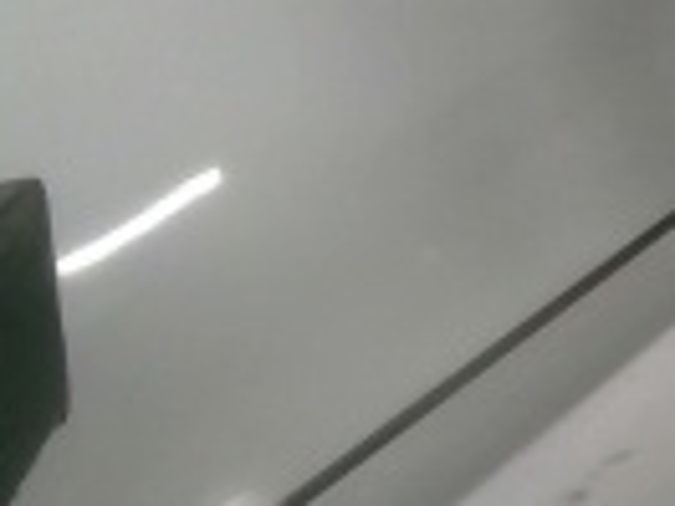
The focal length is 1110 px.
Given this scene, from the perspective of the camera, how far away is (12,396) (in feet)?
0.286

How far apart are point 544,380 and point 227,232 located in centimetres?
8.4

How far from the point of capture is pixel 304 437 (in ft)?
0.602

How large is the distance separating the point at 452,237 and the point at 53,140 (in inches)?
2.78

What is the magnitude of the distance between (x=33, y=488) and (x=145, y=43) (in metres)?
0.068

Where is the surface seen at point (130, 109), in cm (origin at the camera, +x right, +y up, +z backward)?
(-3.1, 2.2, -17.2)

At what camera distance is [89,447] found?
0.552ft

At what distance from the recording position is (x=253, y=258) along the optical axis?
7.10 inches

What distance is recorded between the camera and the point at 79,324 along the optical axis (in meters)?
0.168

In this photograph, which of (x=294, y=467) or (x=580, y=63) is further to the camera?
(x=580, y=63)

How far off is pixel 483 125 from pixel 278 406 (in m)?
0.063

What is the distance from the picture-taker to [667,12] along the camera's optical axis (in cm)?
22.3

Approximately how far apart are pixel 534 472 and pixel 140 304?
0.087 metres

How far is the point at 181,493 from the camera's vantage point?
0.572 ft

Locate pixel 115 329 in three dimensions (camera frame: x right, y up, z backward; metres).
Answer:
(-0.033, -0.011, -0.170)

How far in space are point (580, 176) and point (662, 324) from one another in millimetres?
47

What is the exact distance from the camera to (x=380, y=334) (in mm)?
190

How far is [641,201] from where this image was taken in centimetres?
21.8

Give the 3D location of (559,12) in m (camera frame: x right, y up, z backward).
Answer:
(0.043, 0.047, -0.210)
